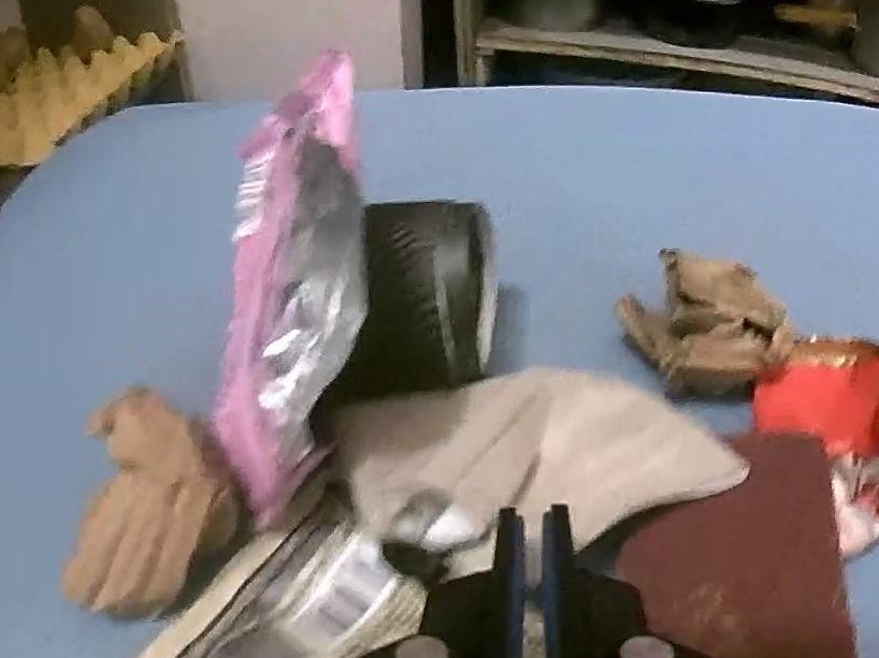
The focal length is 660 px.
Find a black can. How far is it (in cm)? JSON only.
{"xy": [430, 303], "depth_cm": 17.9}
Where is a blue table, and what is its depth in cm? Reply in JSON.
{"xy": [849, 206], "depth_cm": 30.0}
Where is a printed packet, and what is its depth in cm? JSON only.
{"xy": [269, 614], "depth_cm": 15.0}
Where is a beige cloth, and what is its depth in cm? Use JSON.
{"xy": [548, 453], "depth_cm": 16.2}
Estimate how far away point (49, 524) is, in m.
0.17
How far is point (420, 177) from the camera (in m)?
0.30
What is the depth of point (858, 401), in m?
0.18
